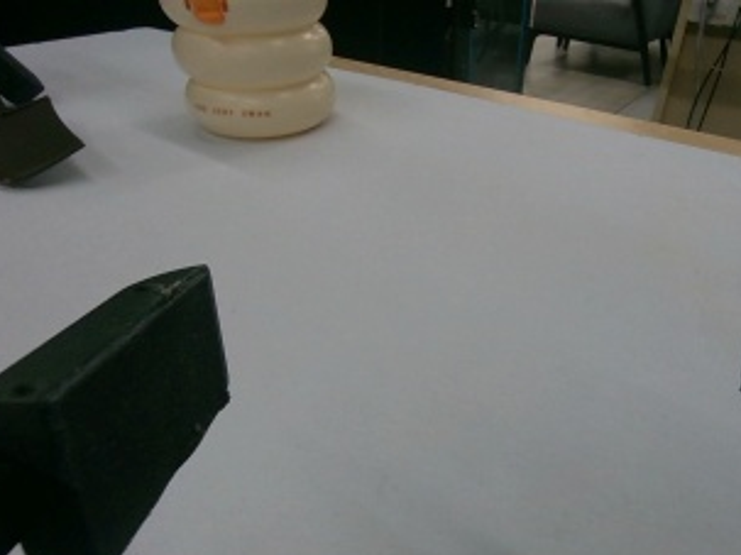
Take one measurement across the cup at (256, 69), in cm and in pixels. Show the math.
True span ~ 8.9 cm
Opposite edges: (184, 69), (326, 69)
Span in pixels = 326 - 184 = 142 px
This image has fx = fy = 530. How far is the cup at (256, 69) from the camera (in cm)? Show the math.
Distance from the camera = focal length * true span / span in pixels = 530 * 8.9 / 142 = 33.2 cm
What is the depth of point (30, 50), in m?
0.536
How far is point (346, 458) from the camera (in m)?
0.160
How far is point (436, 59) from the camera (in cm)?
161.8
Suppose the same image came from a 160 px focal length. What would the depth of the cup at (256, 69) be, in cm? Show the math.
Distance from the camera = focal length * true span / span in pixels = 160 * 8.9 / 142 = 10.0 cm
